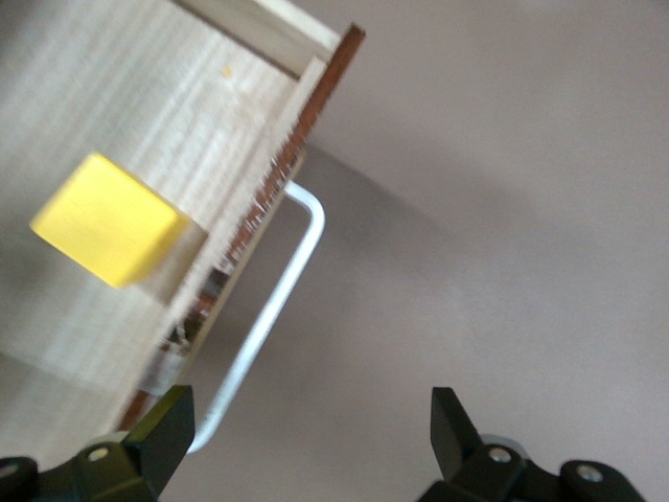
[INFO] block (x, y): <110, 220>
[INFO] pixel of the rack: Not in view
[INFO] the point at <111, 479>/the point at <431, 44> closer to camera: The point at <111, 479>
